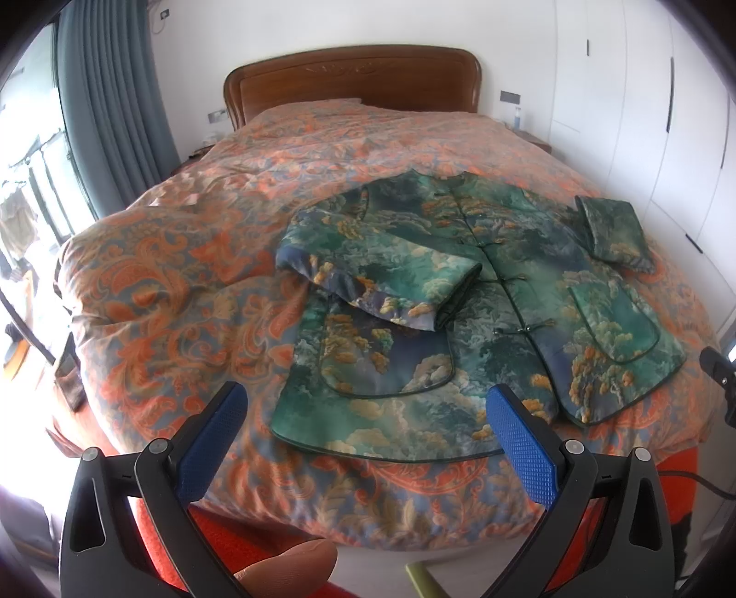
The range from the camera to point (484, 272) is 386 millimetres.
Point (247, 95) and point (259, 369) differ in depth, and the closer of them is point (259, 369).
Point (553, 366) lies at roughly 258 millimetres from the camera.
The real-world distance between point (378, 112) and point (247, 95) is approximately 931 millimetres.
